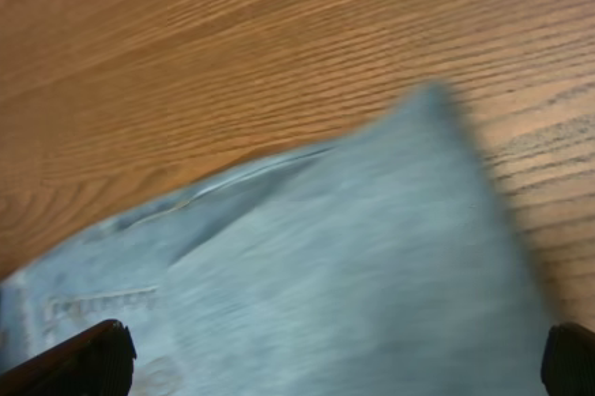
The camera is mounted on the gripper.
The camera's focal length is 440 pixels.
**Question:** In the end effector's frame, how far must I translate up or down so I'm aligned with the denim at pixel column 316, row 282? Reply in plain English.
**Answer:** Move 0.080 m down.

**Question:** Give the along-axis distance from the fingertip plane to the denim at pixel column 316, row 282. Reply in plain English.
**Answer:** 0.127 m along the approach axis.

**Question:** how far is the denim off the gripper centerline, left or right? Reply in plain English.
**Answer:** 0.013 m left, roughly.

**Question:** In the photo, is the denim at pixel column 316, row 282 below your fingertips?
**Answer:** No.

